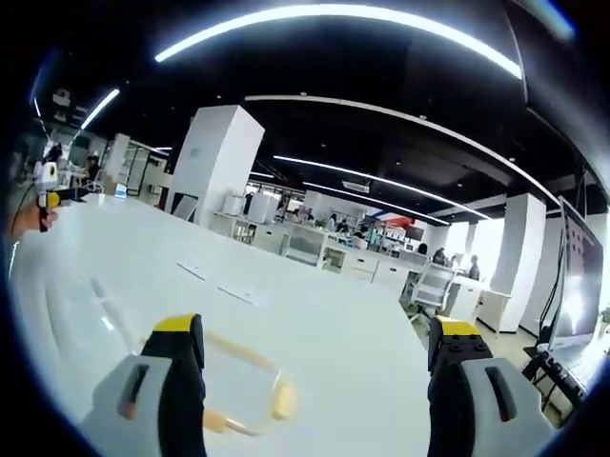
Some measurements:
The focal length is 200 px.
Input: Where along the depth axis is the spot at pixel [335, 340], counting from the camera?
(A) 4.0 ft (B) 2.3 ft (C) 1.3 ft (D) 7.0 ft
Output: C
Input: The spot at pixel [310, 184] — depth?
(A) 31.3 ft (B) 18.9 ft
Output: B
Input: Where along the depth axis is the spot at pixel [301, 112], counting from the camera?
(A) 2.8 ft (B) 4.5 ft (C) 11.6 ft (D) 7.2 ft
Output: C
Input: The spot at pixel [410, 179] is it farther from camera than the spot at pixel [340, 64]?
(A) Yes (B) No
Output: A
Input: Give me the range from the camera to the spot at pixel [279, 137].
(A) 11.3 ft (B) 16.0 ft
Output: B
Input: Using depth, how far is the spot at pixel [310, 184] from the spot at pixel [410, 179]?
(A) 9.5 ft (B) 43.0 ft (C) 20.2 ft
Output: A
